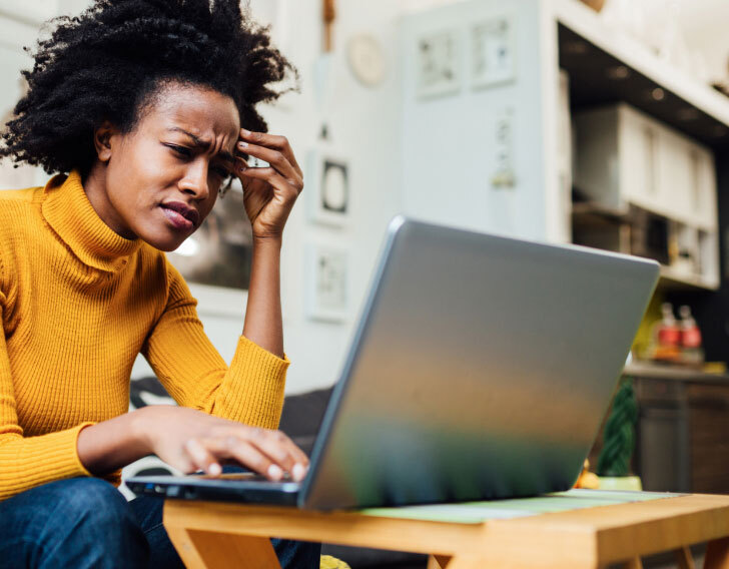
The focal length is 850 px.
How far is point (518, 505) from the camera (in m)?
0.74
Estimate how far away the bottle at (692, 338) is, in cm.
510.9
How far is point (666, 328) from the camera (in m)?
4.96
